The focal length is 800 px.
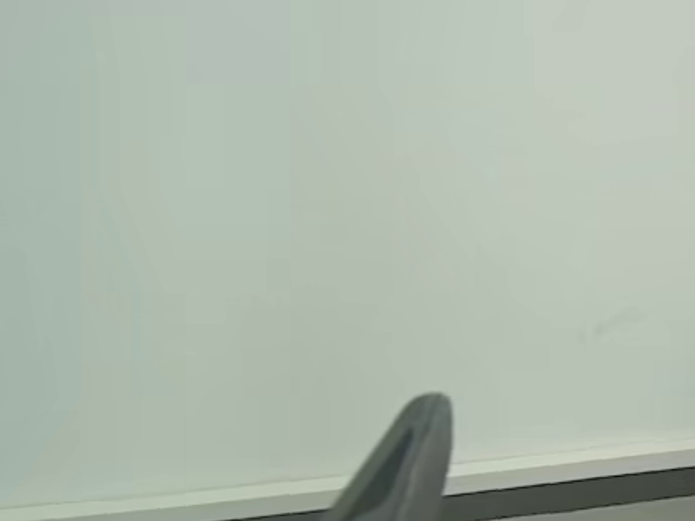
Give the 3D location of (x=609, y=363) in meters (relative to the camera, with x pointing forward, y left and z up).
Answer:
(0.630, -0.214, -0.082)

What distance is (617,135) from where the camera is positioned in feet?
1.799

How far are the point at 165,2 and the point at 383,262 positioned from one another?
0.202 m

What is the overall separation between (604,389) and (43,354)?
1.368 feet

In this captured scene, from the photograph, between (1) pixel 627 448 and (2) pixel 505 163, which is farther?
(1) pixel 627 448

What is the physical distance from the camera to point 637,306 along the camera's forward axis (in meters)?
0.608

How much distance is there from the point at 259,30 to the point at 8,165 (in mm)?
171

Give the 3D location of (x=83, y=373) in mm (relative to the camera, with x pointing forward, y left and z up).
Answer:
(622, 178, -82)

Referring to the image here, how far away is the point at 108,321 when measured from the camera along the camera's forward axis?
1.982 ft

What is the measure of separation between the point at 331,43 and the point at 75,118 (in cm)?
15.6

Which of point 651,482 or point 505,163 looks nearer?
point 505,163

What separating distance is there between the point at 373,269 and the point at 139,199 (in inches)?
5.97

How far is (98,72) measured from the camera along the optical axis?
53.4 centimetres

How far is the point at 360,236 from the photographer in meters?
0.580

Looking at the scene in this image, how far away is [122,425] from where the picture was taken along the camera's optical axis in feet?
2.108

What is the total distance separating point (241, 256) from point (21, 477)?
248 mm

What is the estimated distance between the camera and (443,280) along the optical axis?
596 millimetres

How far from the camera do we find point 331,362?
62.4 centimetres

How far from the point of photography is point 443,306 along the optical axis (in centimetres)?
60.4

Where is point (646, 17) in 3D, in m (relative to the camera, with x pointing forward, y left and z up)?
(0.514, -0.194, 0.164)

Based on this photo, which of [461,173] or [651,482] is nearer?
[461,173]
